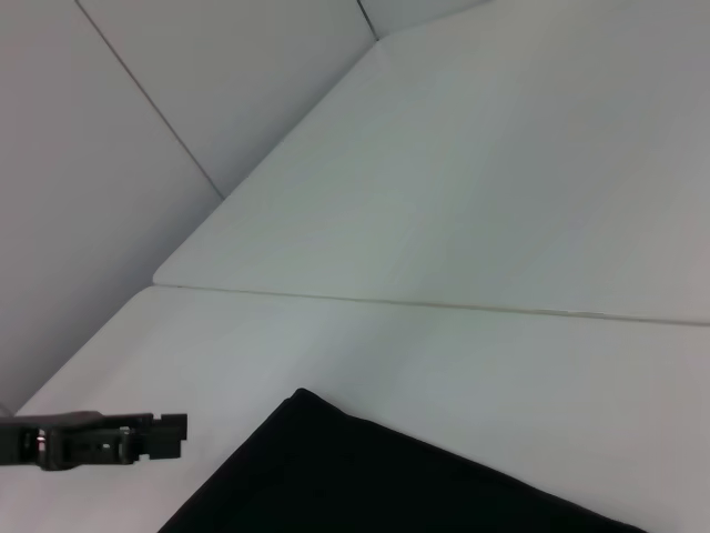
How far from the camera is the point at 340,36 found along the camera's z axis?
1.071m

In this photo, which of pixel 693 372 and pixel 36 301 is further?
pixel 36 301

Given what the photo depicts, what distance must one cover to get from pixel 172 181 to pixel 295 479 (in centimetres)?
59.2

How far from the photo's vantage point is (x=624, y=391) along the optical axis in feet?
1.214

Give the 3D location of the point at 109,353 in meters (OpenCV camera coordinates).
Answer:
(-0.278, 0.094, 0.747)

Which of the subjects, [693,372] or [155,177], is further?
[155,177]

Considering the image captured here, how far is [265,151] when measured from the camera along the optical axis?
1017 mm

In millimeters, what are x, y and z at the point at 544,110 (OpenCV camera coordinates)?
(178, -153, 658)

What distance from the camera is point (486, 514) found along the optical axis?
352mm

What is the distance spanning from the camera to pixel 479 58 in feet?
2.769

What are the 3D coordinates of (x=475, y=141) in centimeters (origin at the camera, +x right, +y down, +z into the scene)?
(11.5, -12.8, 68.1)

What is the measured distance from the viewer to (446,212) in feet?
1.987

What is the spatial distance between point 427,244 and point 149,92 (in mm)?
505

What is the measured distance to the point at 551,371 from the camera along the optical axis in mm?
405

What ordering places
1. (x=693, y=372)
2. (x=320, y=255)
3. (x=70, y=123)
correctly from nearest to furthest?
(x=693, y=372) < (x=320, y=255) < (x=70, y=123)

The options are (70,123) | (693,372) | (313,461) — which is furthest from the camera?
(70,123)

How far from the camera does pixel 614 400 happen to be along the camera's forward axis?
36.9 cm

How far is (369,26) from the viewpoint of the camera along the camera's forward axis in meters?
1.102

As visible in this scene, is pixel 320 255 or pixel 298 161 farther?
pixel 298 161

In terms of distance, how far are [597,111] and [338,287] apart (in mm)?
280

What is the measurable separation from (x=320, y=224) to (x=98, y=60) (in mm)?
377

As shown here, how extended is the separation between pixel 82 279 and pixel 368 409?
1.824ft

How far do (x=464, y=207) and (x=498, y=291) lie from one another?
132 mm
